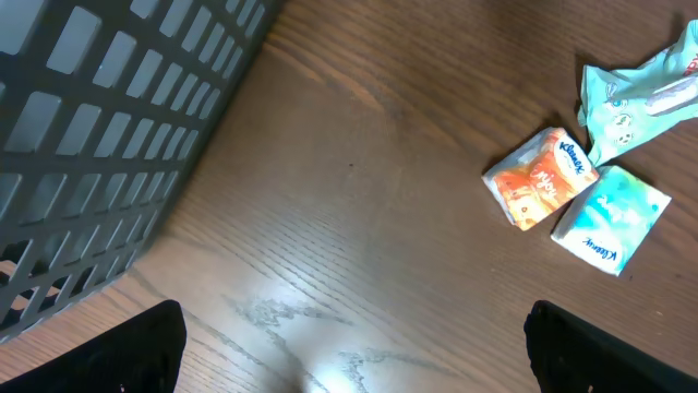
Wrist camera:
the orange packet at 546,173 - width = 2.9in
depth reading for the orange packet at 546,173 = 10.7in
